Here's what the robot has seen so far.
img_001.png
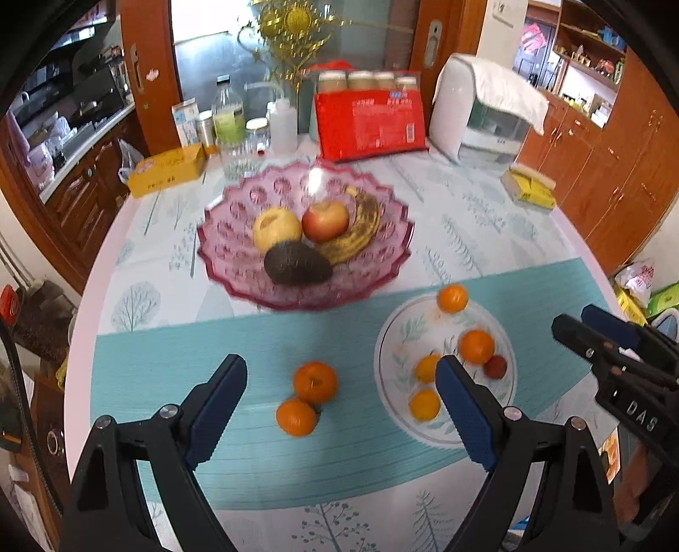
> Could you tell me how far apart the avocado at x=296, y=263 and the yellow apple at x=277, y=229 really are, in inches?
2.5 inches
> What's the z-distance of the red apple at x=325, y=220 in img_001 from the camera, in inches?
13.2 inches
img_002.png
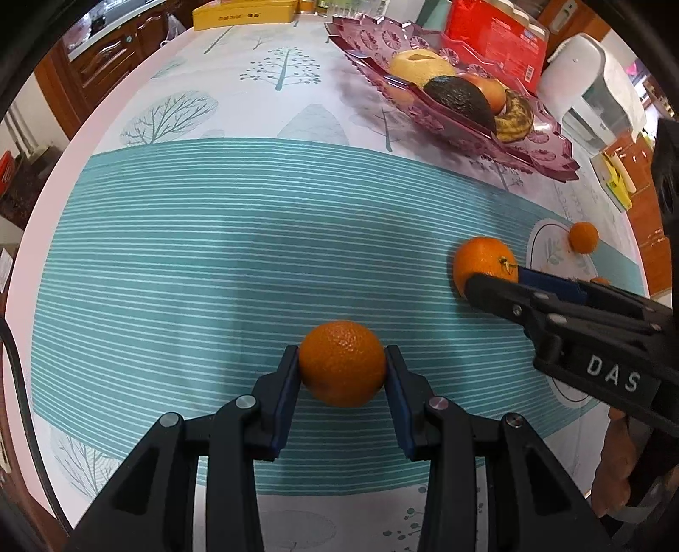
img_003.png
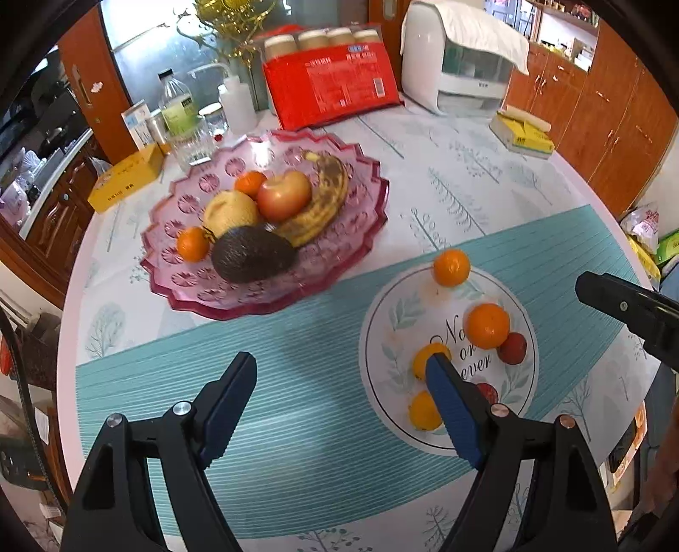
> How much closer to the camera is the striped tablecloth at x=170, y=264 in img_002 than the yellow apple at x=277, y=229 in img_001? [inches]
7.3 inches
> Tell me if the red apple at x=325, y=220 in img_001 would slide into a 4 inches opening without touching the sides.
Yes
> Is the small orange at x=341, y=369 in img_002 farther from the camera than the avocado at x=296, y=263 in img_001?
No
